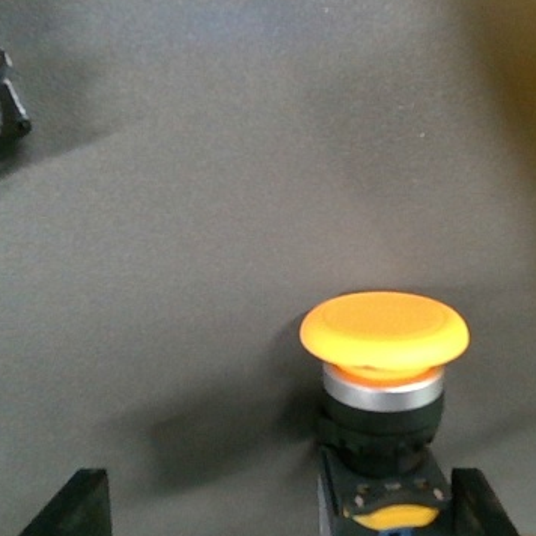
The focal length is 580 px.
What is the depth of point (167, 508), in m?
0.167
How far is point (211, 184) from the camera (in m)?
0.143
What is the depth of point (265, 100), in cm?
13.9
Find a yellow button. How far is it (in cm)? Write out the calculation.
Position in the image: (378, 335)
Edge pixels: (300, 335), (469, 335)
Size in pixels = 469 − 300 = 169 px
True size ≈ 3.9 cm
Distance = focal length × true size / size in pixels = 580 × 3.9 / 169 = 13.4 cm
